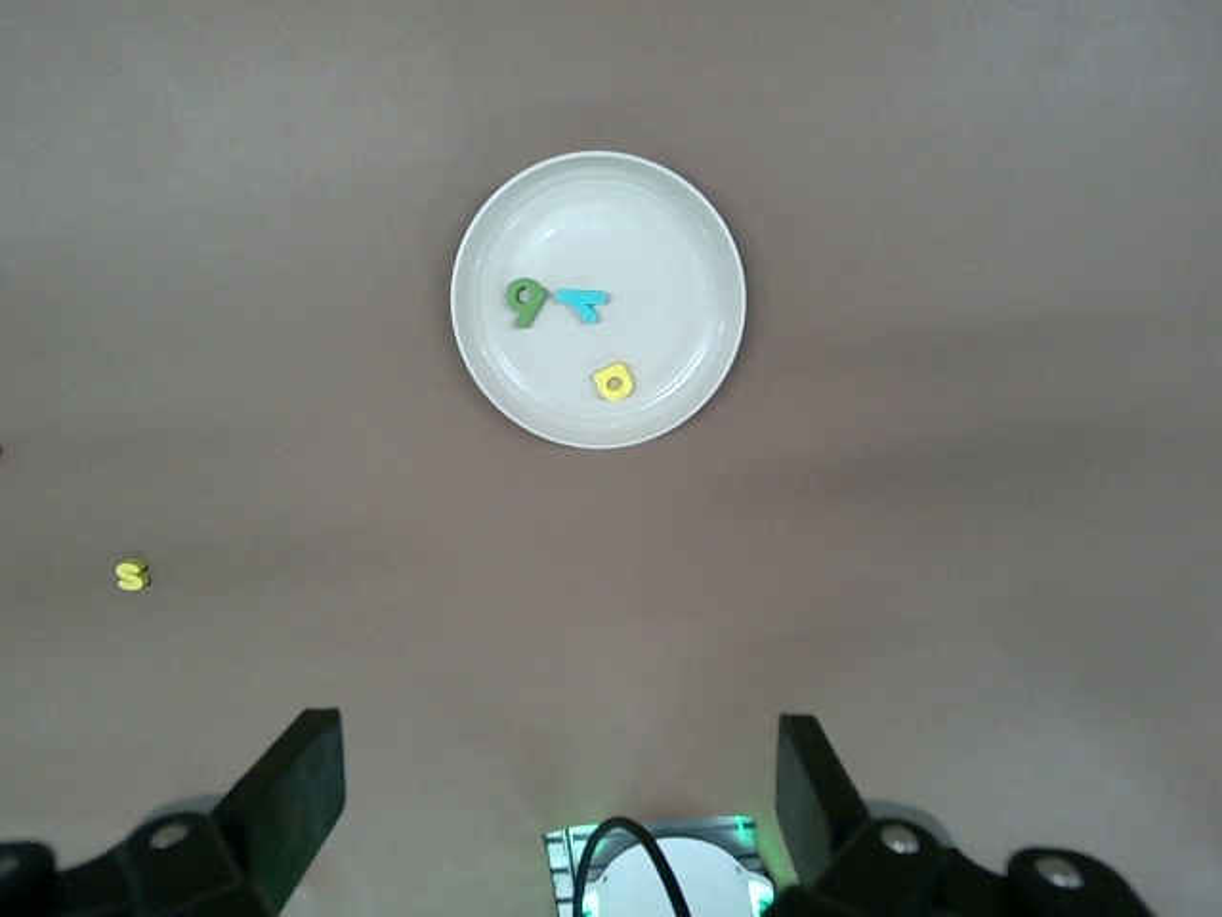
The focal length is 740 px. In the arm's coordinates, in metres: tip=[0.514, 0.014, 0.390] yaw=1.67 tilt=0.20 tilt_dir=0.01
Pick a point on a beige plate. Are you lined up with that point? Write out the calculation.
Beige plate: pixel (667, 211)
Where the gripper would land: (603, 376)
Offset right in the image ≈ 0.044 m
Offset up in the image ≈ 0.112 m
Image right, in the arm's axes = (cos(yaw), sin(yaw)) = (cos(1.67), sin(1.67)) = (-0.099, 0.995)
Image up, in the arm's axes = (-sin(yaw), cos(yaw)) = (-0.995, -0.099)
Move = offset right × image right + offset up × image up = 0.044 × (-0.099, 0.995) + 0.112 × (-0.995, -0.099) = (-0.116, 0.033) m
Goal = tip + move = (0.514, 0.014) + (-0.116, 0.033) = (0.398, 0.047) m
Length of the move = √((-0.116)² + 0.033²) = 0.121 m
Lined up (within 0.02 m)? 0.121 ≥ 0.02, so no
